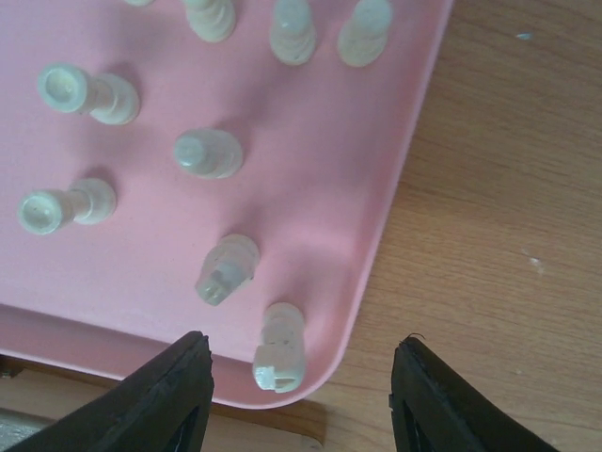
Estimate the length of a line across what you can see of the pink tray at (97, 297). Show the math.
True size ≈ 13.0 cm
Opposite edges: (226, 41), (226, 403)
Apparent size = 403 - 41 = 362 px
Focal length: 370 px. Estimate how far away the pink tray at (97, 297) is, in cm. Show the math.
Distance = focal length × true size / apparent size = 370 × 13.0 / 362 = 13.3 cm
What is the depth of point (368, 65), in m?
0.127
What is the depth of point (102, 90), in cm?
10.9
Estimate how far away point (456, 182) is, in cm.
13.7
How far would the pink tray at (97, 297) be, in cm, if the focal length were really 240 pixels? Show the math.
Distance = focal length × true size / apparent size = 240 × 13.0 / 362 = 8.6 cm
